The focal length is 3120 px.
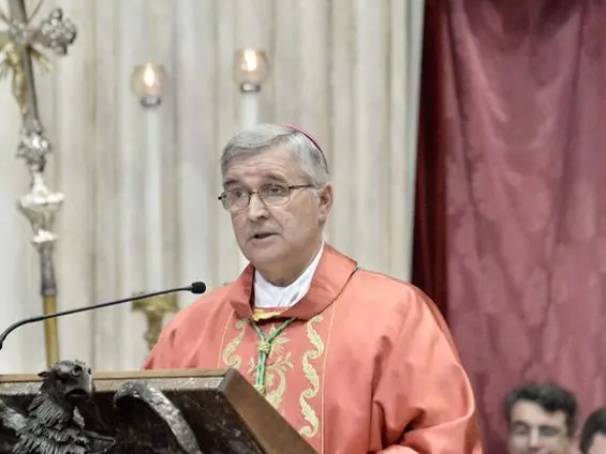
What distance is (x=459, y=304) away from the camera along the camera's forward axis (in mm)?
12620

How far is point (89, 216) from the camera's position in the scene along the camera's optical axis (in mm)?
12598

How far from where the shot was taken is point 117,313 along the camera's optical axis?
12.6m

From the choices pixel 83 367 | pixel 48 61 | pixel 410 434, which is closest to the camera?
pixel 83 367

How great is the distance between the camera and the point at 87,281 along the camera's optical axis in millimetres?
12583

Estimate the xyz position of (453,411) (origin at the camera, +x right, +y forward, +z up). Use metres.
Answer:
(0.35, 7.28, -0.43)

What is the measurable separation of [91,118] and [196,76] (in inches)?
18.1

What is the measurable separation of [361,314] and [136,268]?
4.74 m

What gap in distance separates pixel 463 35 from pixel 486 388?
1.42 meters

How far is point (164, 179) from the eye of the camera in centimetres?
1265

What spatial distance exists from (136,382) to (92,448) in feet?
1.03

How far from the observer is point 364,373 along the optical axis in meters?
7.65

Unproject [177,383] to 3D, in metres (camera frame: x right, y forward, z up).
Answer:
(-0.21, 5.29, -0.27)

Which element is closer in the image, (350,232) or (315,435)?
(315,435)

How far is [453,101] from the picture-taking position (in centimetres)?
1262

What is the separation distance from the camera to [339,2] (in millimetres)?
12470

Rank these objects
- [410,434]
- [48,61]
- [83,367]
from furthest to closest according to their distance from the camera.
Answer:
[48,61] → [410,434] → [83,367]

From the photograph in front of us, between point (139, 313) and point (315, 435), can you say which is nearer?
point (315, 435)

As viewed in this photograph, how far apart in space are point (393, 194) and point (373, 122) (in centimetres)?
30

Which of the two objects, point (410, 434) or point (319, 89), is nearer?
point (410, 434)

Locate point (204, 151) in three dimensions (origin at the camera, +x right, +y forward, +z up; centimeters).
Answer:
(-40, 1258, 30)

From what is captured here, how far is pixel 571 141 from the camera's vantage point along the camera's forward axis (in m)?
12.7

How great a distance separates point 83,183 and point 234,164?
4964 millimetres
